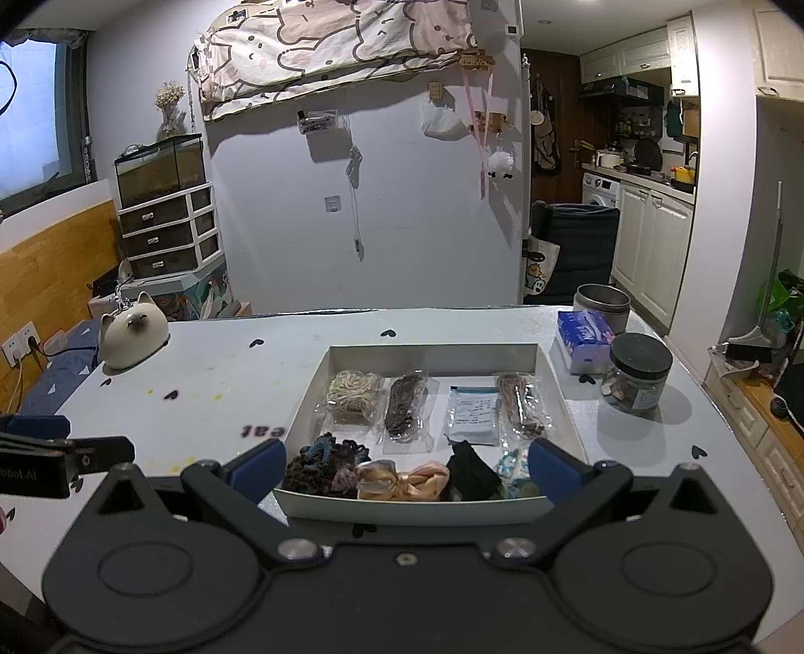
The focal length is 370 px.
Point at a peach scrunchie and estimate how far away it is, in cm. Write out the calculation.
Position in the image: (378, 478)
Edge pixels: (358, 479), (447, 482)
Apparent size = √((447 - 358)² + (482 - 479)²) = 89 px
Physical size ≈ 8.9 cm
Distance = focal length · physical size / apparent size = 370 · 8.9 / 89 = 37.0 cm
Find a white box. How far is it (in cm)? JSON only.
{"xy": [476, 364], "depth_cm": 56.2}
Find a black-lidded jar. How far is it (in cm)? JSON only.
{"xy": [632, 385], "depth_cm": 44.3}
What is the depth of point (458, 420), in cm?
48.3
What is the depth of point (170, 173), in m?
0.980
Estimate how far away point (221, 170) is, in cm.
116.4
